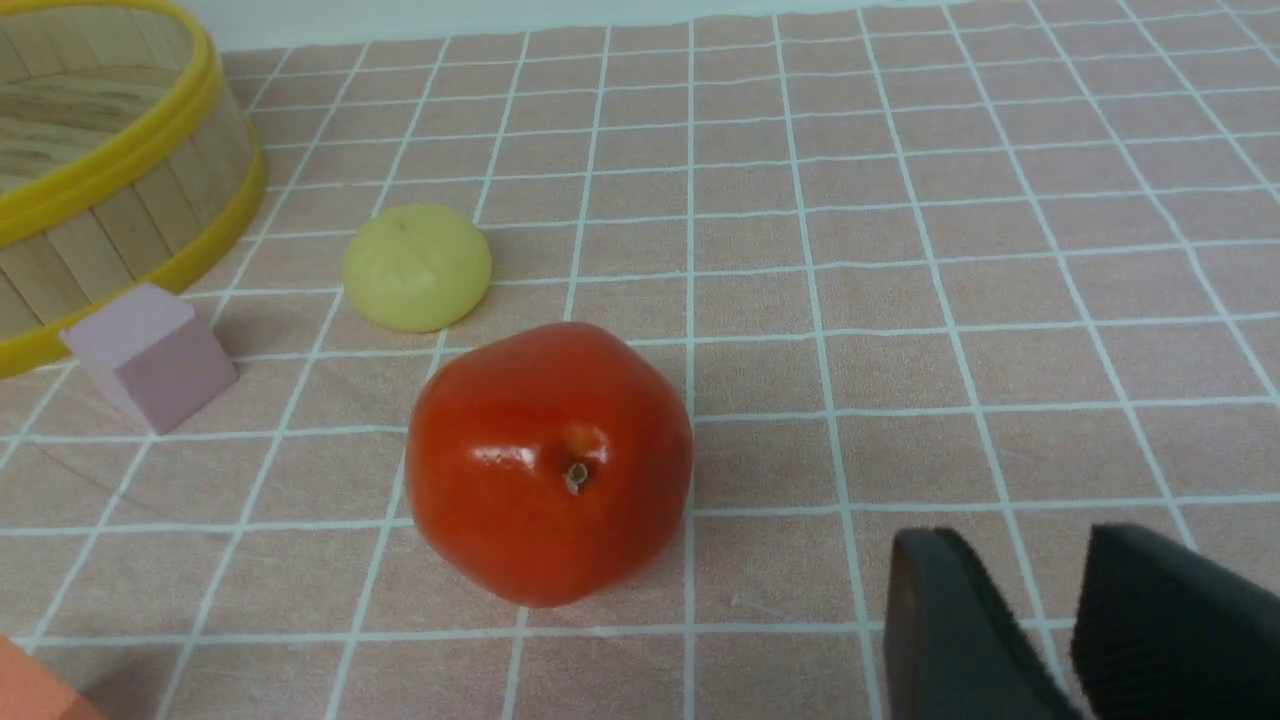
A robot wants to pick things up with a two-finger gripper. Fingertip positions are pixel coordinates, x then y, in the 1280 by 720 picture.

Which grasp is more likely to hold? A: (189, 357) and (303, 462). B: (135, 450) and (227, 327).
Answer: B

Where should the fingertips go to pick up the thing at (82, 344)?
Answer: [[40, 419], [288, 343]]

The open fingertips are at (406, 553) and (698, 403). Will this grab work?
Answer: Yes

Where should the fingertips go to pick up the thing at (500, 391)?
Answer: [[386, 504], [707, 421]]

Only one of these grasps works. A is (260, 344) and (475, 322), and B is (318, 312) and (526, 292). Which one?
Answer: B

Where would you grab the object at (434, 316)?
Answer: [[328, 313], [519, 268]]

